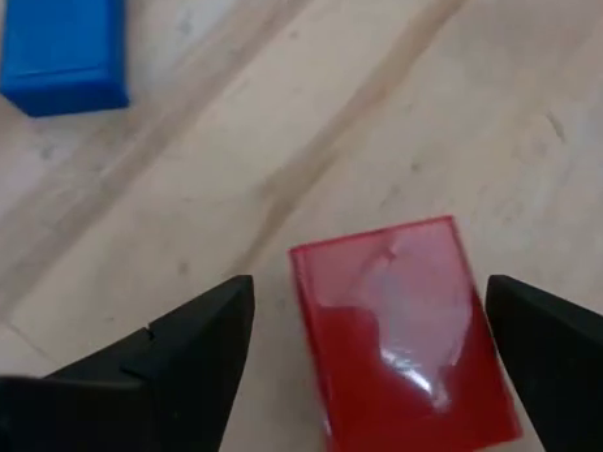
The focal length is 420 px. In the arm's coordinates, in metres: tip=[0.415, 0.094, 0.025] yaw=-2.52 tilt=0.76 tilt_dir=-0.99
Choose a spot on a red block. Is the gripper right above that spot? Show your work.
Red block: pixel (404, 327)
Spot straight below the gripper: (369, 294)
Offset right in the image ≈ 0.008 m
Offset up in the image ≈ -0.009 m
Image right, in the arm's axes = (cos(yaw), sin(yaw)) = (cos(-2.52), sin(-2.52)) = (-0.813, -0.582)
Image up, in the arm's axes = (-sin(yaw), cos(yaw)) = (0.582, -0.813)
Move = offset right * image right + offset up * image up = 0.008 * (-0.813, -0.582) + (-0.009) * (0.582, -0.813) = (-0.012, 0.003) m
Target = tip + move = (0.415, 0.094) + (-0.012, 0.003) = (0.403, 0.097) m
Length of the move = sqrt((-0.012)^2 + 0.003^2) = 0.012 m
Lined up (within 0.02 m)? 0.012 < 0.02, so yes
